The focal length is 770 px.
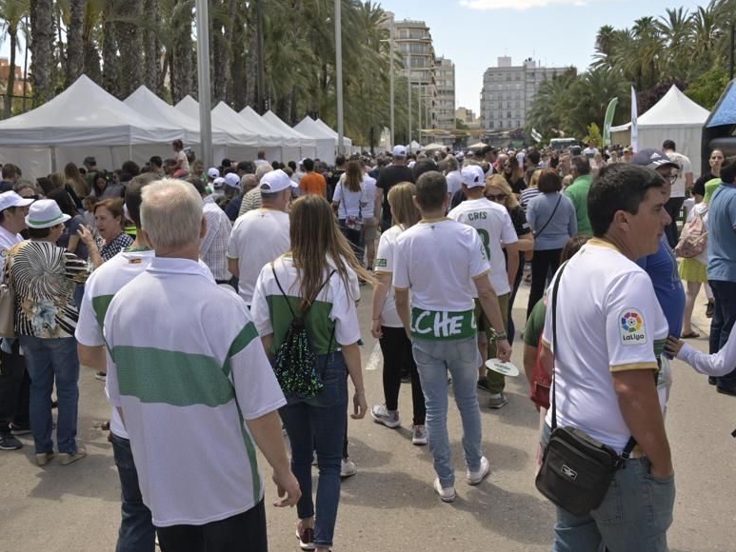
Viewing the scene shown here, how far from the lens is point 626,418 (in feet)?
8.23

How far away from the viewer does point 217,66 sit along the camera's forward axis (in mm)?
30509

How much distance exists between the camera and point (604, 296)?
98.4 inches

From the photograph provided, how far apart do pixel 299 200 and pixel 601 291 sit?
1799mm

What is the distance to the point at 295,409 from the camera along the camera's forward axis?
151 inches

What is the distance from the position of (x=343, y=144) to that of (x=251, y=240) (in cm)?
2517

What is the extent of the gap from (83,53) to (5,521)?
1992 cm

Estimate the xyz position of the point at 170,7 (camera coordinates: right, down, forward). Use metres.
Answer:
(-8.38, -11.44, 32.60)

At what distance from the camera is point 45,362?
5.24 meters

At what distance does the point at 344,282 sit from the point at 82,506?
2.27 meters

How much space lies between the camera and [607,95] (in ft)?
237

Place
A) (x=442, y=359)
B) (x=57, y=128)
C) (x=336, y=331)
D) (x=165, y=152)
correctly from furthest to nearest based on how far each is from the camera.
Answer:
(x=165, y=152) > (x=57, y=128) > (x=442, y=359) > (x=336, y=331)

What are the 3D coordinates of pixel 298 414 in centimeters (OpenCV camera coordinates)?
(-35, 69, 386)

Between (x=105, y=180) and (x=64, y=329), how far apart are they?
22.2 feet

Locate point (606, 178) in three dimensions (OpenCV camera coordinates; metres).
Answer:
(0.83, -0.34, 2.67)

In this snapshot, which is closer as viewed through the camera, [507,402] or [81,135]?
[507,402]

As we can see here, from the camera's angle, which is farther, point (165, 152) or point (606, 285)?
point (165, 152)

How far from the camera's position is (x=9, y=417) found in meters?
5.65

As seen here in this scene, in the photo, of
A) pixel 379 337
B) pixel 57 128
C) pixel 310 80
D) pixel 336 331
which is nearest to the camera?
pixel 336 331

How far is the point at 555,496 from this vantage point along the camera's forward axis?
2599 millimetres

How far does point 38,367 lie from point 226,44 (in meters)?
26.9

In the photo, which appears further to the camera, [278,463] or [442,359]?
[442,359]

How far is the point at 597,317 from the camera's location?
8.32ft
